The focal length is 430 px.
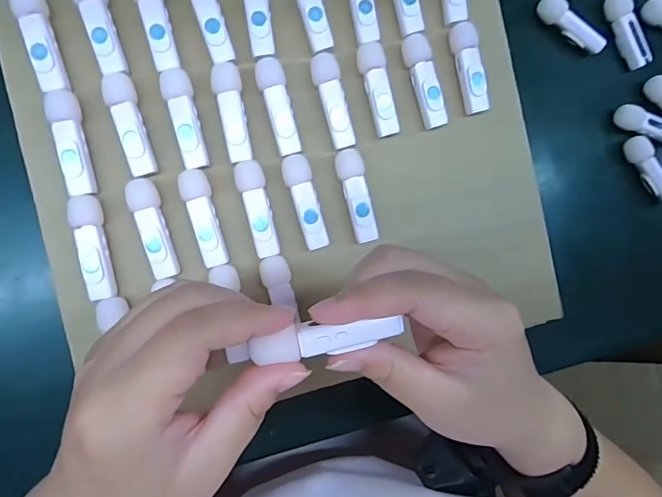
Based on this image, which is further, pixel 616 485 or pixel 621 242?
pixel 621 242

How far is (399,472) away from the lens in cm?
28.2

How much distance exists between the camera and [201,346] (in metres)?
0.151

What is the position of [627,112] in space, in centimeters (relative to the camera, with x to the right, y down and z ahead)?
(25.2, -11.5, 37.7)

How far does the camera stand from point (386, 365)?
0.609 ft

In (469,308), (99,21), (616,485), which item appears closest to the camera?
(469,308)

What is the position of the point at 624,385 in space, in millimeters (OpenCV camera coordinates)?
(383, 179, 579)

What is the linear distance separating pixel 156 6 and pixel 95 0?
36 millimetres

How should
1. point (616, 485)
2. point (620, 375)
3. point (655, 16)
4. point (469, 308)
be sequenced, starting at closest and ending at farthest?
point (469, 308)
point (616, 485)
point (655, 16)
point (620, 375)

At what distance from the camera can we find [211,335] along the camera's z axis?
0.501 feet

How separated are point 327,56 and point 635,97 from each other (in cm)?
29.6

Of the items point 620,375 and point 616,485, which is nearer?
point 616,485

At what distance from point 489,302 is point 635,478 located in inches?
9.06

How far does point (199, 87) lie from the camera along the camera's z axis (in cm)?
28.6

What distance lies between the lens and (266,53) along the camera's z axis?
0.286m

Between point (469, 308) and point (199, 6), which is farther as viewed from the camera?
point (199, 6)

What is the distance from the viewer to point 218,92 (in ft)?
0.911

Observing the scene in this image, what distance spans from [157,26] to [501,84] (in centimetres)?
25.3

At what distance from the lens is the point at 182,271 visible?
0.283m

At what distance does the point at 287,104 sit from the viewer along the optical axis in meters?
0.289

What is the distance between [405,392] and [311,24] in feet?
0.792

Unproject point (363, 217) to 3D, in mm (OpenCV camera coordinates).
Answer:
(22, -22, 297)

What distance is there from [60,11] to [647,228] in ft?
1.635
